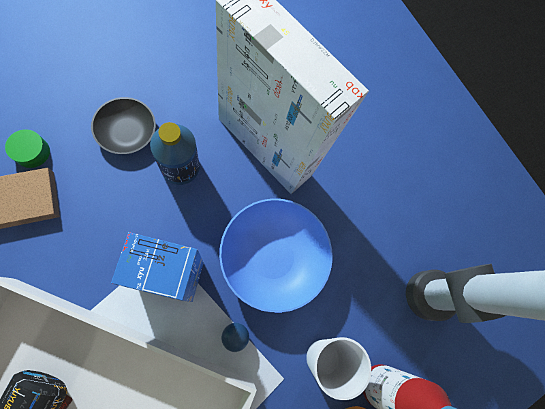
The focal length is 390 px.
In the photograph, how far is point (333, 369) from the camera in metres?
0.626

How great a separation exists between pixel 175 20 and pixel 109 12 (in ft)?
0.404

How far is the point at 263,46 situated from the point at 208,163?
0.300m

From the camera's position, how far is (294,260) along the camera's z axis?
66.2cm

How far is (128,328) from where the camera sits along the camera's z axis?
598 millimetres

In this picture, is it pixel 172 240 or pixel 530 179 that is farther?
pixel 530 179

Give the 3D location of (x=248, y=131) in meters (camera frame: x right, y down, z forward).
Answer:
(-0.040, -0.119, 0.643)

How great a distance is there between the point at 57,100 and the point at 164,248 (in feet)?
1.285

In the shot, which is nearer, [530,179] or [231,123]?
[231,123]

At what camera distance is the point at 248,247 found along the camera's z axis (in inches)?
25.87

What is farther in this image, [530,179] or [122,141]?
[530,179]

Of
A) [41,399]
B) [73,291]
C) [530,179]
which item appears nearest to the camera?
[41,399]

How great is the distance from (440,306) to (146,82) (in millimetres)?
631

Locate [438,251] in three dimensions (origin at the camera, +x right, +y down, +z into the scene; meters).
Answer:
(0.297, 0.085, 0.701)

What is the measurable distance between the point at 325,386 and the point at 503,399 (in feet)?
1.092

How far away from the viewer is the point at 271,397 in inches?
23.95

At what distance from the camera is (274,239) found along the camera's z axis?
0.667m

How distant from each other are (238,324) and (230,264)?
9.4cm

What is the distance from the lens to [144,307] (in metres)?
0.618

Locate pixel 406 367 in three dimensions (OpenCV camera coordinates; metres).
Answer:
(0.220, 0.267, 0.644)

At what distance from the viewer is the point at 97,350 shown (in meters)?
0.592

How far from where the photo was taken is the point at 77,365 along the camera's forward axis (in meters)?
0.583

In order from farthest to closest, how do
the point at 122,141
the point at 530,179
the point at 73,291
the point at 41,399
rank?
the point at 530,179
the point at 122,141
the point at 73,291
the point at 41,399
